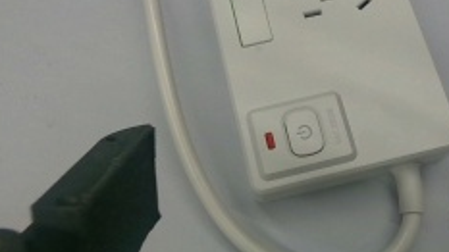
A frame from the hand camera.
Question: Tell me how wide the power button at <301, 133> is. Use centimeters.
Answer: 1.2cm

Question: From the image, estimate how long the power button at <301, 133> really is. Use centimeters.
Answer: 1.7cm

